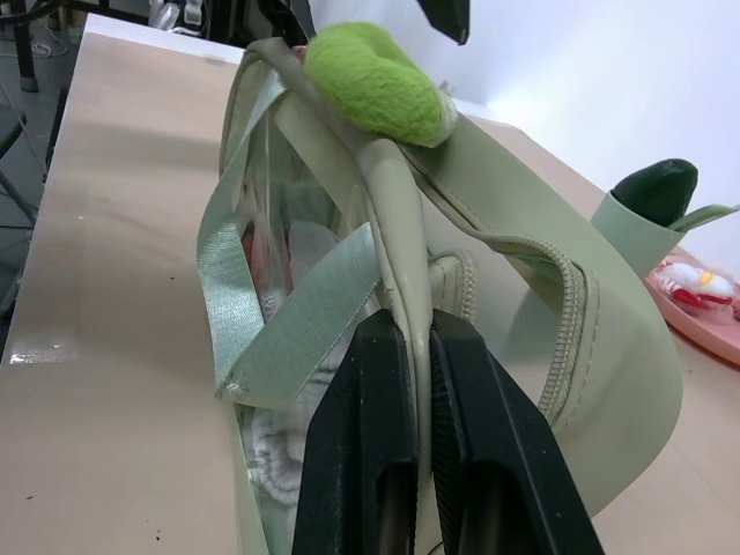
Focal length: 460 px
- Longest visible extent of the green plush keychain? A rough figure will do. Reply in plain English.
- I'd guess 47 millimeters.
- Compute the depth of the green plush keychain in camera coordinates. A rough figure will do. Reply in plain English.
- Somewhere near 120 millimeters.
